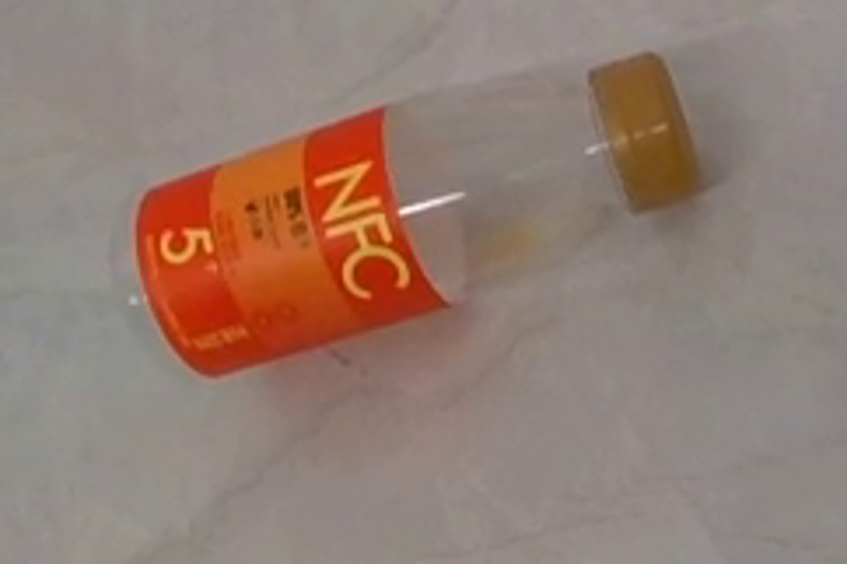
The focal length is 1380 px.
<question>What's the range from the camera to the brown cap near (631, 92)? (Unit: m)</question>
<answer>approximately 0.353 metres</answer>
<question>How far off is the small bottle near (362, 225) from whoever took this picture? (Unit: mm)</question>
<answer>approximately 355 millimetres</answer>
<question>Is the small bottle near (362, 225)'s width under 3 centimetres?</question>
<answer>no</answer>
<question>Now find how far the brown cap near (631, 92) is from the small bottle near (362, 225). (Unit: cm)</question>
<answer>approximately 7.7 centimetres</answer>
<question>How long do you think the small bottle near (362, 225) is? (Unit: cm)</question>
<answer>approximately 15.5 centimetres</answer>
